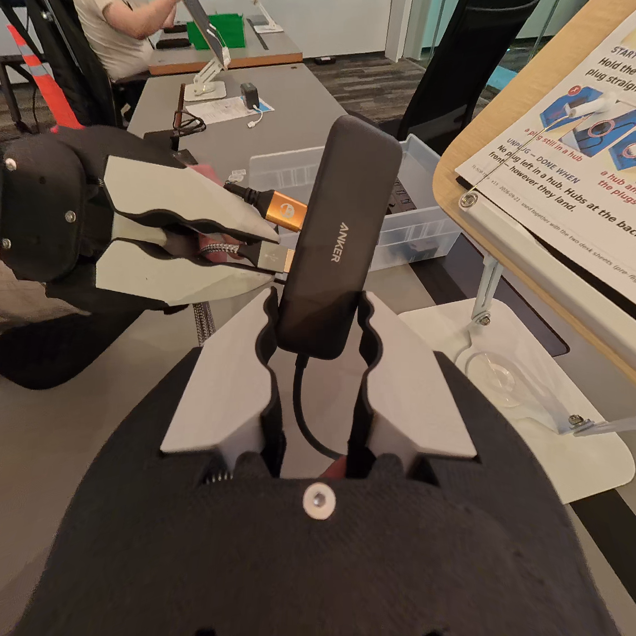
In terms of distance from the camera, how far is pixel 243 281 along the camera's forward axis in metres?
0.133

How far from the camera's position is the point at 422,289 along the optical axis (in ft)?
1.268

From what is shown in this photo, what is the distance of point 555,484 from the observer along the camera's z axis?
24.0cm

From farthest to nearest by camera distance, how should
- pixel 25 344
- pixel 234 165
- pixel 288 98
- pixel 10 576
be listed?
pixel 288 98 > pixel 234 165 > pixel 25 344 > pixel 10 576

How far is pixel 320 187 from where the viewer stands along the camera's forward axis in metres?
0.128

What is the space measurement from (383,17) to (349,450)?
5.718m

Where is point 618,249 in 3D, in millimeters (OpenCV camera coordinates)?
(165, -38, 146)

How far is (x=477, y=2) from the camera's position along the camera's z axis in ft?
2.367

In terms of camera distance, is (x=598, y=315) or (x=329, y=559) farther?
(x=598, y=315)

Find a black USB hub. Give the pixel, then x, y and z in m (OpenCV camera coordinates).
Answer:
[344,220], at (0.013, -0.048, 0.132)

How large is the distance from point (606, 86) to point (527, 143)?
0.046m

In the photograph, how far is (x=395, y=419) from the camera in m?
0.069

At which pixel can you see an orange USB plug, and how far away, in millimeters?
[285, 211], 133 millimeters

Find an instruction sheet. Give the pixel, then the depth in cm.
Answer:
(557, 148), 18.3 cm

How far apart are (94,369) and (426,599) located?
401mm

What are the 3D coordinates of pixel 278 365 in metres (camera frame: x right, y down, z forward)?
(-0.048, 0.057, 0.320)

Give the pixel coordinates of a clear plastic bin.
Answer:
[423,227]

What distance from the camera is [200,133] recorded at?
2.865 feet

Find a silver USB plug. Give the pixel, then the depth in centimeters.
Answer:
[273,256], 13.1 centimeters

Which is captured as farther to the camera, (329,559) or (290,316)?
(290,316)

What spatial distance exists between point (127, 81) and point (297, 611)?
2.271 m

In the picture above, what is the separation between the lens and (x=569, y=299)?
0.496 ft

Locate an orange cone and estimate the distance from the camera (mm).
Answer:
(48, 89), 2437 mm
